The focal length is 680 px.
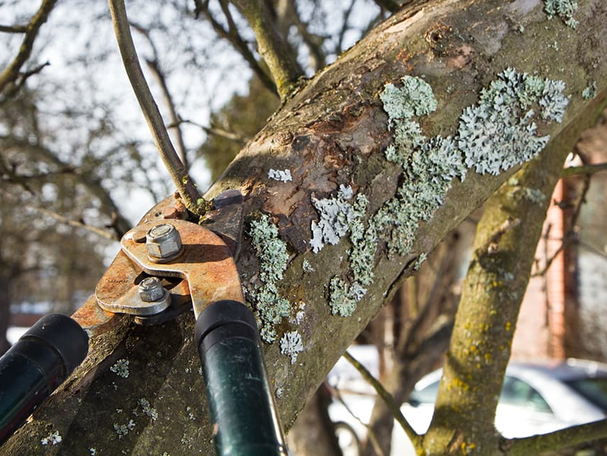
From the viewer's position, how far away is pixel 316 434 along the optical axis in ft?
11.5

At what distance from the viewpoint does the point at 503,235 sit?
2078 mm

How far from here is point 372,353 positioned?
1330cm

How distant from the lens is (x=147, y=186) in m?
3.64

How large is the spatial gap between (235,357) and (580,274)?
12.4 metres

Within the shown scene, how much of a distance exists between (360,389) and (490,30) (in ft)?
27.1

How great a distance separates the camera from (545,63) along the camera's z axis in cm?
130

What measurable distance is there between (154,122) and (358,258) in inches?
16.1

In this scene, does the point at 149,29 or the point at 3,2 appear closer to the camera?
the point at 3,2

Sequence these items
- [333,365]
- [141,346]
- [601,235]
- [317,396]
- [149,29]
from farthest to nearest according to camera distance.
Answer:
[601,235], [149,29], [317,396], [333,365], [141,346]

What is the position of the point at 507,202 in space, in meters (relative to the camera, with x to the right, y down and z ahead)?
(0.62, -0.08, 2.11)

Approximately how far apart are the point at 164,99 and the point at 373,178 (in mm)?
2829

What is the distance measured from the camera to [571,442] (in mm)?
1827

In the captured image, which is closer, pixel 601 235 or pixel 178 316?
pixel 178 316

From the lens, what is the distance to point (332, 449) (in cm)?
353

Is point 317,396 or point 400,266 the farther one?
point 317,396

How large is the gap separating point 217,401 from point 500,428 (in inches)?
273

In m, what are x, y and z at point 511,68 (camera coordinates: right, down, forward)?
(0.38, -0.29, 1.25)

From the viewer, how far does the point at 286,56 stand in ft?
6.20

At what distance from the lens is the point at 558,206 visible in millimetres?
2704

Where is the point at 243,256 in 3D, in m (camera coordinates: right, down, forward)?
(-0.10, 0.04, 1.08)

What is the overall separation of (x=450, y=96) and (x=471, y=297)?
3.12 ft

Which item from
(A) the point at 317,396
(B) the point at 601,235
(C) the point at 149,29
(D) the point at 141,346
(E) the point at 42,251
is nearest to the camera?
(D) the point at 141,346
